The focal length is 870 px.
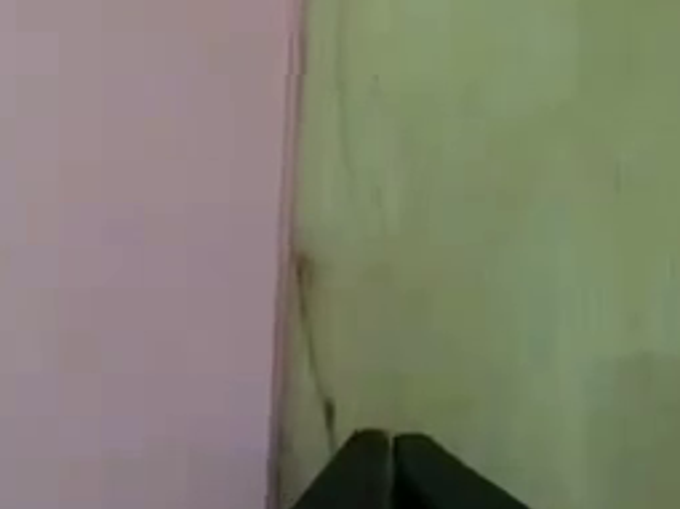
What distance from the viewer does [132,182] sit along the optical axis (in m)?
0.110

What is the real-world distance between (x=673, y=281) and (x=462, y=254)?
0.027 m

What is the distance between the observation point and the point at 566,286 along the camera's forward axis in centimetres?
11.2

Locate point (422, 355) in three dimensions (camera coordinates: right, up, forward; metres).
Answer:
(0.010, -0.013, 0.110)

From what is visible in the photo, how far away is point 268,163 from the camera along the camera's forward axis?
11.1cm

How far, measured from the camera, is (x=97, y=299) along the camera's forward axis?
10.8 cm

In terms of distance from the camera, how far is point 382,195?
0.112 meters

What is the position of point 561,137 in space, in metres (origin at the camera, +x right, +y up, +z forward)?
(0.028, 0.015, 0.113)

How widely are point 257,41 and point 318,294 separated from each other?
33 mm

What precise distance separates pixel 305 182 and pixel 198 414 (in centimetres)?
3.2

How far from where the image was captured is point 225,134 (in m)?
0.111

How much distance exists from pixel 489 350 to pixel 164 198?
0.148ft

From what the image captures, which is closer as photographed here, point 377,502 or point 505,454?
point 377,502

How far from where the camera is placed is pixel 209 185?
0.363 feet

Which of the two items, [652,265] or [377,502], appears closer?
[377,502]

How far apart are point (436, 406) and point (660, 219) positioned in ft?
0.122

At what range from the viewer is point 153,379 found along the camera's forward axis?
10.8 centimetres

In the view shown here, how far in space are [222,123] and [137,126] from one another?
0.42 inches

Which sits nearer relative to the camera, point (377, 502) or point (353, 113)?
point (377, 502)

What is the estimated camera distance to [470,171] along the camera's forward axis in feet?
0.368

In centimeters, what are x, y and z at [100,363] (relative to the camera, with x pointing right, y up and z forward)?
(-3.0, -1.4, 10.8)
